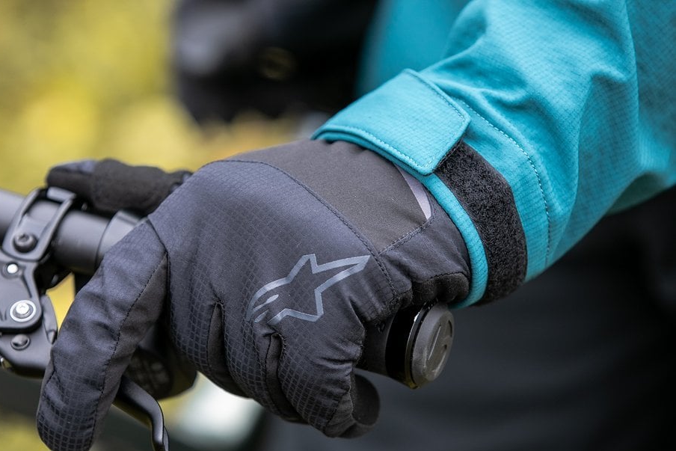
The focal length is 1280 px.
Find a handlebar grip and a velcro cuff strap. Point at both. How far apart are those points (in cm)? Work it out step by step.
Handlebar grip: at (411, 345), depth ≈ 53.1 cm
Velcro cuff strap: at (401, 122), depth ≈ 54.6 cm
Offset in the image plane ≈ 9.5 cm
Depth offset = 54.6 − 53.1 = 1.5 cm
Straight-line distance = √(offset in the image plane² + depth offset²) = √(9.5² + 1.5²) = 9.6 cm
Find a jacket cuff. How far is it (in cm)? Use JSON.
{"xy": [444, 173], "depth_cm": 54.0}
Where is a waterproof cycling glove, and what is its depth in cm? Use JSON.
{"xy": [256, 284], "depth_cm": 52.6}
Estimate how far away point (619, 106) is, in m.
0.565
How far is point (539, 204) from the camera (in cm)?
54.6
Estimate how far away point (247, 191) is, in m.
0.532
